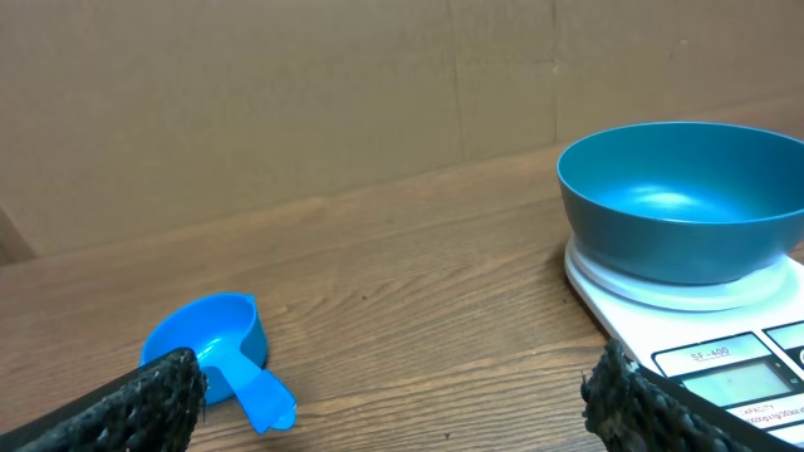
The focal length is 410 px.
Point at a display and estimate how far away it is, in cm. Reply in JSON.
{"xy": [741, 383], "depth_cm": 23.2}
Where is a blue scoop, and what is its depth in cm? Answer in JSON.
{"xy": [216, 327], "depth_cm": 35.4}
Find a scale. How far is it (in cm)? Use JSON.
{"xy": [712, 334], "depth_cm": 25.8}
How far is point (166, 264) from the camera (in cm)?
51.2
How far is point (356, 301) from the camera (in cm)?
38.2
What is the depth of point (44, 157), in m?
0.54
